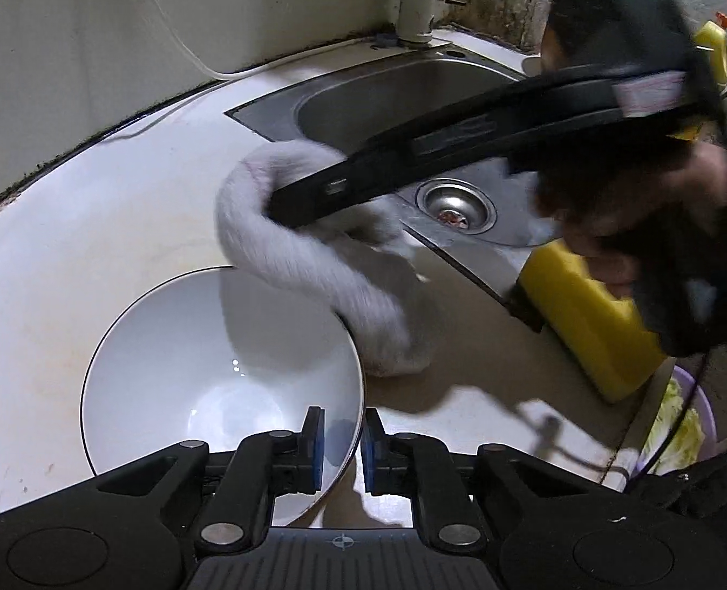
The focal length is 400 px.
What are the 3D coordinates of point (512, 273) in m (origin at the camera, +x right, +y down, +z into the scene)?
(0.109, -0.017, 0.282)

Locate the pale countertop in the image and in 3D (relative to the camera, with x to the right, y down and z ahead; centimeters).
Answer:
(51, 247), at (-26.0, -4.5, 26.3)

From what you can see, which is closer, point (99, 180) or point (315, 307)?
point (315, 307)

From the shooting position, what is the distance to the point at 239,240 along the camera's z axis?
155 millimetres

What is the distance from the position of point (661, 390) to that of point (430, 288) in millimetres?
189

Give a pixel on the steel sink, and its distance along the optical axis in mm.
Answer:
(401, 96), 524 mm

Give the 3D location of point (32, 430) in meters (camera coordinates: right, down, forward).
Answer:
(-0.206, 0.081, 0.178)

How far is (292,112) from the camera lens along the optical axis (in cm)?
39.5

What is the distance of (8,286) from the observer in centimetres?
23.7

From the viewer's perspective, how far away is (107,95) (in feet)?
1.088

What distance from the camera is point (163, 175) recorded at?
0.320m

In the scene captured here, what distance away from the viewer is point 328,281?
0.538 ft

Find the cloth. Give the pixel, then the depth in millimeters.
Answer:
(304,263), 160 millimeters

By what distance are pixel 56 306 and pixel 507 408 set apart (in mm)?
313

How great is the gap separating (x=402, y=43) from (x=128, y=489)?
25.91 inches

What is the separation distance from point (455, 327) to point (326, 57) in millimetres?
444

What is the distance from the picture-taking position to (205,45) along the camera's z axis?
1.247ft

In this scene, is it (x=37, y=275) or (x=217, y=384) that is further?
(x=37, y=275)

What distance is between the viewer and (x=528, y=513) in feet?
0.203

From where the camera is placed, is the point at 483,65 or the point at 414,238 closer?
the point at 414,238
